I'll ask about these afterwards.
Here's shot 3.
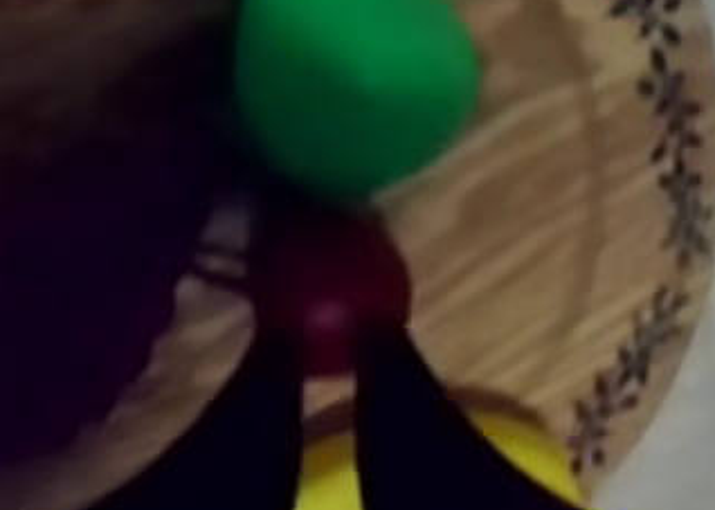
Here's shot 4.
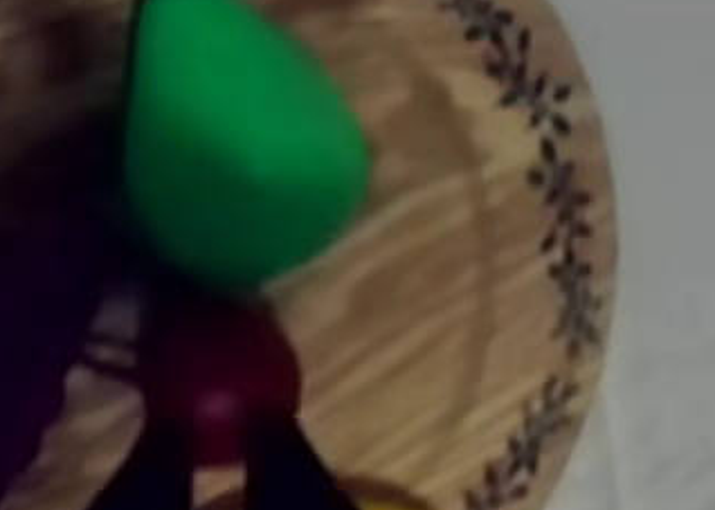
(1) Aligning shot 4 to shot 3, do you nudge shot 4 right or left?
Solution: right
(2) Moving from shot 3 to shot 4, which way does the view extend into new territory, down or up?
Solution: up
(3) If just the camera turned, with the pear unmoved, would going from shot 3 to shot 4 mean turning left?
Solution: no
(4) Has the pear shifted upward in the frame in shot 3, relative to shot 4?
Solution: yes
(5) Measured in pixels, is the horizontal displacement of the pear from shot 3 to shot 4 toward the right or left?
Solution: left
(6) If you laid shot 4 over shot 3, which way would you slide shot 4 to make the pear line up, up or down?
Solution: up
